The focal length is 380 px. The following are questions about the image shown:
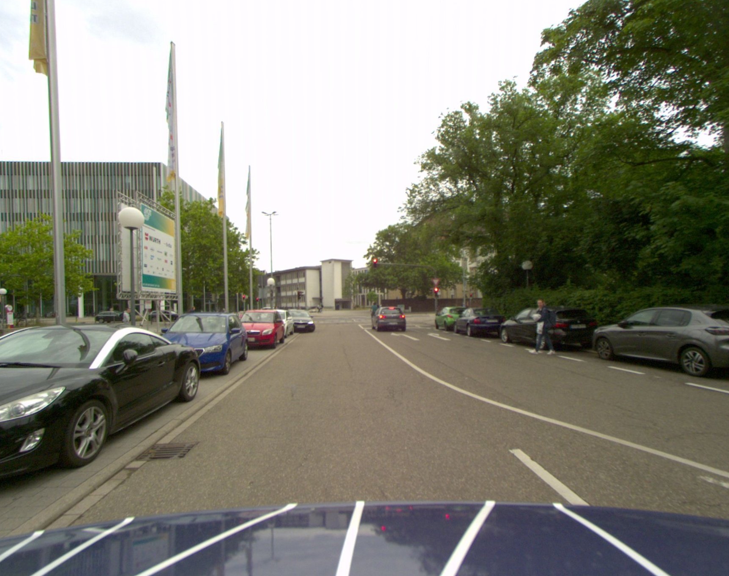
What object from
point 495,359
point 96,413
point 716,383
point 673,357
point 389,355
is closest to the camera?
point 96,413

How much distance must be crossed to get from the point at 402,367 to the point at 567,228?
14.7m

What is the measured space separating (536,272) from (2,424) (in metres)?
24.8

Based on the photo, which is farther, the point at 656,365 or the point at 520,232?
the point at 520,232

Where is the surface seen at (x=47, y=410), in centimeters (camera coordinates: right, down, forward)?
(-289, 112, 342)

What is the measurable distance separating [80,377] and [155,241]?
11.4 metres

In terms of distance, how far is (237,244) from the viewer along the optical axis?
37448mm

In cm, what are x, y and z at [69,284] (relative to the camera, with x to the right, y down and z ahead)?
(-2639, -27, 3428)

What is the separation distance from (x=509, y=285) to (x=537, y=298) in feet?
15.5

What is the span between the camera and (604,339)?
10.2 m

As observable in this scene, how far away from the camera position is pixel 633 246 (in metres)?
13.6

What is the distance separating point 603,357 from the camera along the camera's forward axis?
33.9 feet

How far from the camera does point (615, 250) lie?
13.9 meters

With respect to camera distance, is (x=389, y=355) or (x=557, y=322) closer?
(x=557, y=322)

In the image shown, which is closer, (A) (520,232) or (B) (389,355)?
(B) (389,355)

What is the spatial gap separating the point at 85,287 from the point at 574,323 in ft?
141

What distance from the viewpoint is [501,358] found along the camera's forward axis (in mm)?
11258

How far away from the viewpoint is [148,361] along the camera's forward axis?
17.6 feet

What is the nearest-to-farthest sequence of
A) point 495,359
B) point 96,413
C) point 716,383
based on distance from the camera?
1. point 96,413
2. point 716,383
3. point 495,359

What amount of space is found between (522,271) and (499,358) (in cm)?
1386

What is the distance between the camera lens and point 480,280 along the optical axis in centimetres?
2867

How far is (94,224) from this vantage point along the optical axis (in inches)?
2722

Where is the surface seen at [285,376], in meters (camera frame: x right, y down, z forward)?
(-1.94, 2.18, 9.36)
